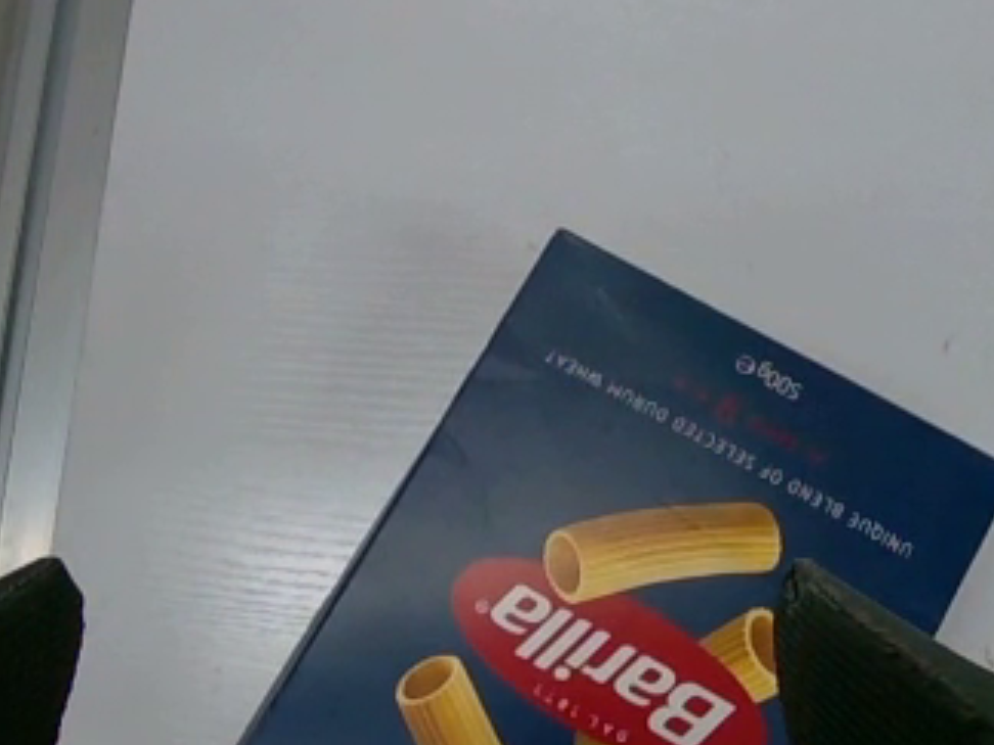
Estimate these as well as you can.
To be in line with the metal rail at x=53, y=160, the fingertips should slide 14 centimeters left.
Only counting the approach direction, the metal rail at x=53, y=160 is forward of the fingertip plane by 26 centimeters.
